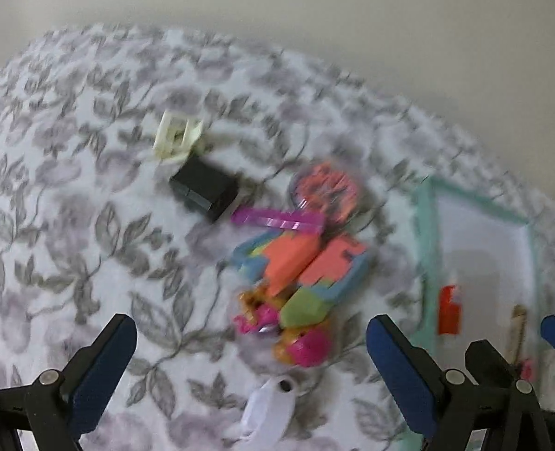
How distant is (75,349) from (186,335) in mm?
104

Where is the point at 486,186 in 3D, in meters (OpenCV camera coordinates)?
(0.324, -0.064, 0.353)

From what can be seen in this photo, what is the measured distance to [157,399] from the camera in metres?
0.181

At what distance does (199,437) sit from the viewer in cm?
17.4

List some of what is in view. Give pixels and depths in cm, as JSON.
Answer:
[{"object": "round pink case", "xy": [324, 192], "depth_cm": 25.6}, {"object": "black cube", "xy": [204, 192], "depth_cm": 23.5}, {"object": "cream clip", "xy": [176, 135], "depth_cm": 26.1}, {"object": "pink toy", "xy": [307, 347], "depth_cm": 18.9}, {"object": "purple stick", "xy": [277, 218], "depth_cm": 24.0}, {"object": "colourful block toy", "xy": [334, 264], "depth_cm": 22.8}]

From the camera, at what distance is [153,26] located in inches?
15.64

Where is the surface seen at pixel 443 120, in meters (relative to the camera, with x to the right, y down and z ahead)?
(0.278, -0.173, 0.392)

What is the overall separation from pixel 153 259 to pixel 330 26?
1.344 feet

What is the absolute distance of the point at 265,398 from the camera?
0.166 metres

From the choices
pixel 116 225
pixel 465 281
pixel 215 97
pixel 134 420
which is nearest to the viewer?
pixel 134 420

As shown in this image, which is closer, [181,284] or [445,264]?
[181,284]

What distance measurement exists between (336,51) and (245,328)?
420mm

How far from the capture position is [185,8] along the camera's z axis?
378 millimetres

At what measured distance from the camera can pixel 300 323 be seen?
0.194 meters

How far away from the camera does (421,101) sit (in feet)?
1.330

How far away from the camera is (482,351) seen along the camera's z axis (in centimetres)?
10.6

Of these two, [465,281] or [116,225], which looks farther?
[465,281]

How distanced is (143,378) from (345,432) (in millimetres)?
176
